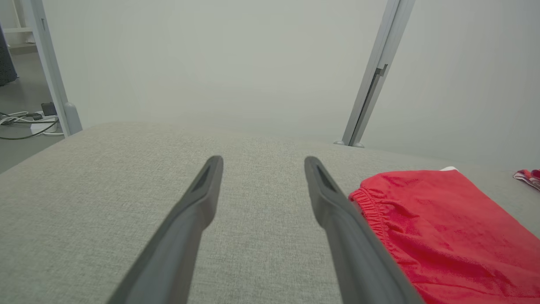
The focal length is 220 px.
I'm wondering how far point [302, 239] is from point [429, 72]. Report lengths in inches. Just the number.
26.5
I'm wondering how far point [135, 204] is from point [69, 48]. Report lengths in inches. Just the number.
29.8
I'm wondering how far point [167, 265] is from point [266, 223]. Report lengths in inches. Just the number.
7.1
